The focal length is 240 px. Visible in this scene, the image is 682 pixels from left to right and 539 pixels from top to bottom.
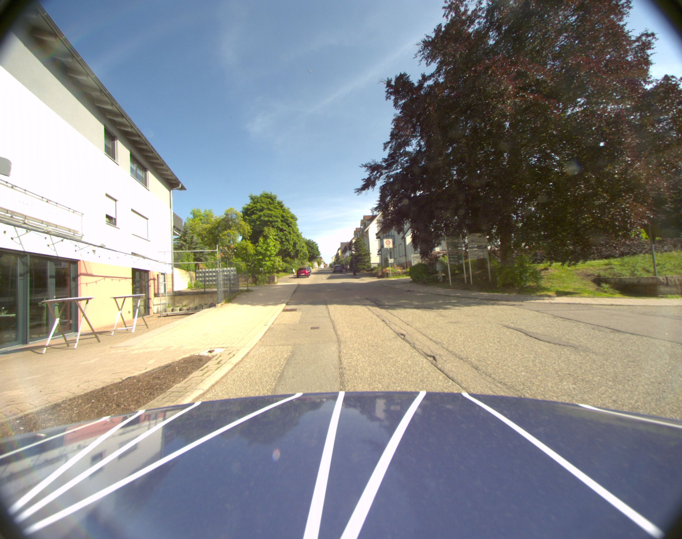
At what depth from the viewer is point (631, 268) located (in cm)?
1133

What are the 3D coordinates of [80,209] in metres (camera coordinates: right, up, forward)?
(-9.15, 2.18, 8.38)

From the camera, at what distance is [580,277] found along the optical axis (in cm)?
1155

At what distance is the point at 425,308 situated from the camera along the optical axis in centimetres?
873

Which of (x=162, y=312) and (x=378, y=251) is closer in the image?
(x=162, y=312)

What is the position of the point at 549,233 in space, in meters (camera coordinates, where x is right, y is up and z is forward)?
(8.31, 1.56, 9.60)

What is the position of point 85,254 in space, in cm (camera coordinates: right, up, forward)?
(-907, 63, 847)

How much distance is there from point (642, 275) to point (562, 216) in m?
4.18

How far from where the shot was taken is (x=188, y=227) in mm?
21910

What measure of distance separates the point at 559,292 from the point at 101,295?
60.7 feet

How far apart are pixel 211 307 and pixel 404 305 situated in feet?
31.6

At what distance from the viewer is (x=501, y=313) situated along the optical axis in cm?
738

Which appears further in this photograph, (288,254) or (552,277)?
(288,254)

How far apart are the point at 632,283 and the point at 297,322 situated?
42.6 ft

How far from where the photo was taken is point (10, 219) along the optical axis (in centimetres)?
605

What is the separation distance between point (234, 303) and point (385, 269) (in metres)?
15.9

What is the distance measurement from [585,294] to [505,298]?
3.05 meters

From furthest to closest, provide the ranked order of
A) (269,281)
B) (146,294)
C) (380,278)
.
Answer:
(380,278) → (269,281) → (146,294)

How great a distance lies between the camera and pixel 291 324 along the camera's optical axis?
7004mm

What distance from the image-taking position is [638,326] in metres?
5.55

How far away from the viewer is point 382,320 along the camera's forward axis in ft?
23.2

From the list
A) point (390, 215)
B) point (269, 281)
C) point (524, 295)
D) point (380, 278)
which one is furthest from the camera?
point (380, 278)
